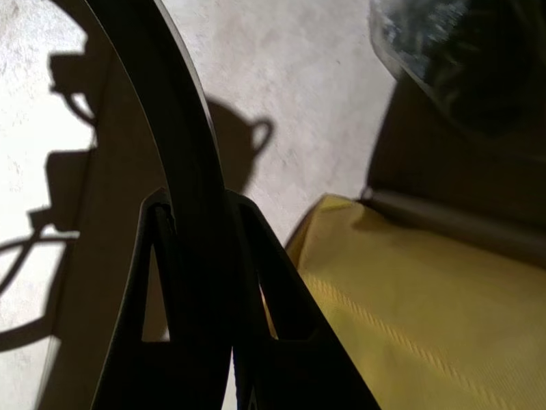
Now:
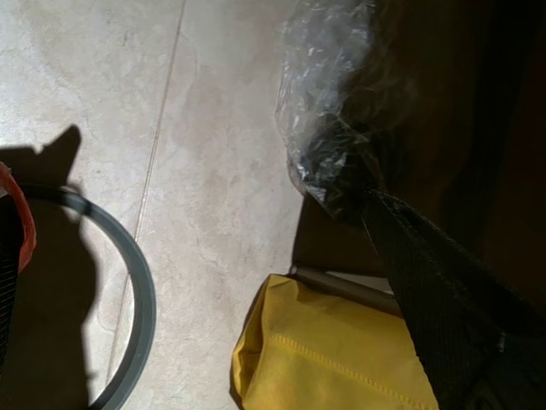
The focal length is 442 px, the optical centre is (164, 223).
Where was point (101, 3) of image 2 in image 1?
out of view
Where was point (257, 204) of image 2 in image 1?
[308, 80]
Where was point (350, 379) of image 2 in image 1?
[414, 358]
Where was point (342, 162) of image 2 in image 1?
[462, 4]
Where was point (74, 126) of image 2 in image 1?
out of view
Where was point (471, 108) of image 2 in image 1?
out of view
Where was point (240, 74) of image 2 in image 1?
out of view
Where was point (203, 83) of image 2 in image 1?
out of view
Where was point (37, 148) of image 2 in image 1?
out of view
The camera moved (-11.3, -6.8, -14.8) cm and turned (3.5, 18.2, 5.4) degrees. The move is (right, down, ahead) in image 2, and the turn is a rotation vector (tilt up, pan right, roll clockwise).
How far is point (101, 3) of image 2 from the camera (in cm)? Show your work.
Match in image 1: out of view, so can't triangulate
Depth by eye ≈ 36.4 cm
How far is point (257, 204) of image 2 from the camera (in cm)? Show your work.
Match in image 1: (308, 80)
Lens distortion: small
With the camera's turn undone = (308, 80) rotated by (-3.5, -18.2, -5.4) degrees = (150, 109)
Disparity in x = 150 − 257 = -107 px
Pixels from centre = 150 − 164 = -14 px
Depth = (focal length × move right − pixels from centre × move ahead) / disparity = (442 × (-11.3) − (-14) × (-14.8)) / (-107) = (-4994.6 − 207.2) / (-107) = -5201.8 / (-107) = 48.6 cm
